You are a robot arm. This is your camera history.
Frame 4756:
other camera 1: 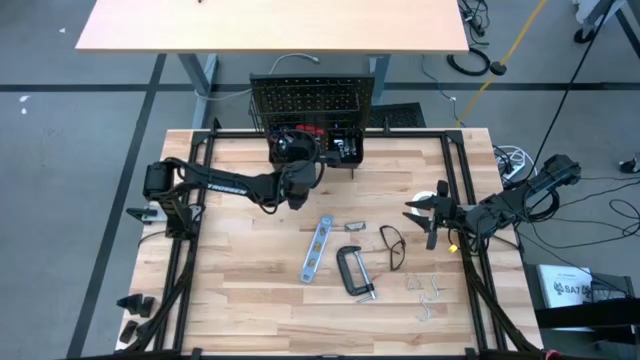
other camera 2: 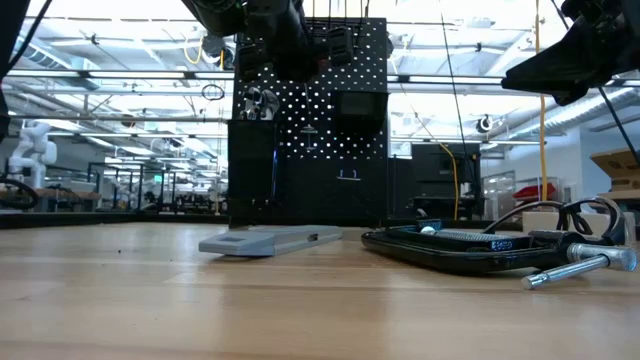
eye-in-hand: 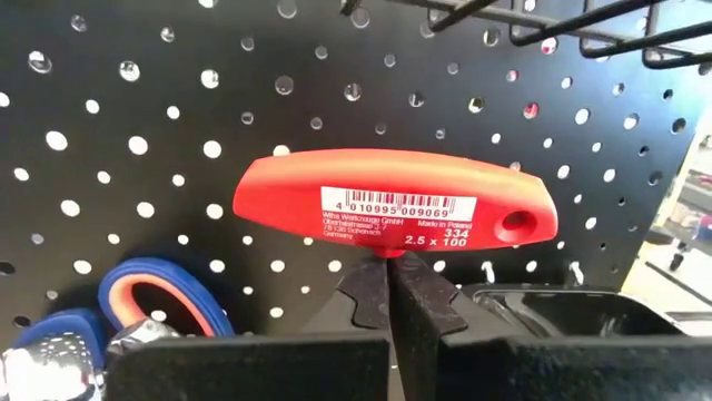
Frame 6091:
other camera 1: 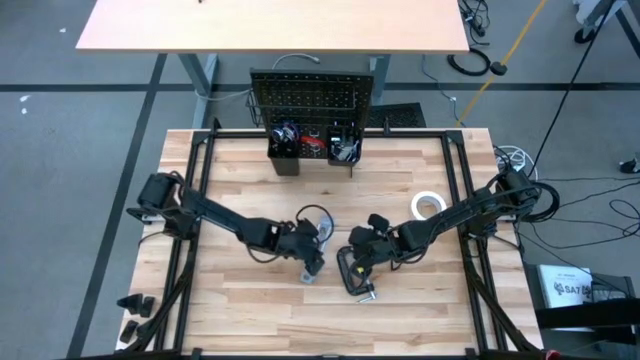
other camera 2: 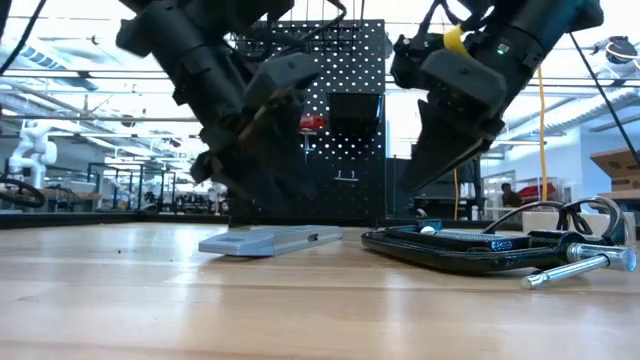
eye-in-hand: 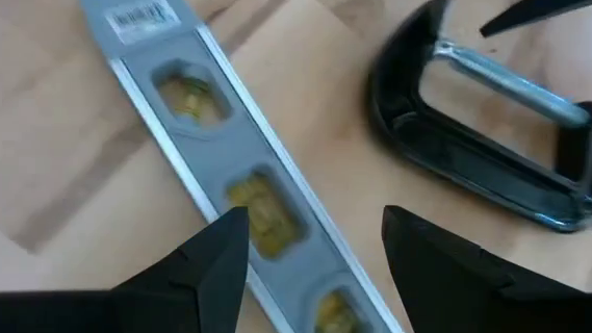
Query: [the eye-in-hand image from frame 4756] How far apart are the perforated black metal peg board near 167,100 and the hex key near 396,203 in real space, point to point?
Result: 101 millimeters
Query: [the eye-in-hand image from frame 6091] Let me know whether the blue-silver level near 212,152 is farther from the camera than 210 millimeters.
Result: no
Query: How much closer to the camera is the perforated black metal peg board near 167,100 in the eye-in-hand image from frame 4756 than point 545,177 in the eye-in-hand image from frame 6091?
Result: 46 millimeters
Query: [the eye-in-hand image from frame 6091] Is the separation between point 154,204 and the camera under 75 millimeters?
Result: no
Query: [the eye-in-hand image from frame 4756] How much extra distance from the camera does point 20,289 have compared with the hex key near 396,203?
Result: 65 millimeters
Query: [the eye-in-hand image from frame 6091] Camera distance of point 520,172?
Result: 177 millimeters
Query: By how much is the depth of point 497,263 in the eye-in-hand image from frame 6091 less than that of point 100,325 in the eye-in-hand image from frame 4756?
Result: 77 millimeters
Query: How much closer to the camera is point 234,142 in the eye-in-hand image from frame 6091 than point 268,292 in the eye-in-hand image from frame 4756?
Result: 36 millimeters
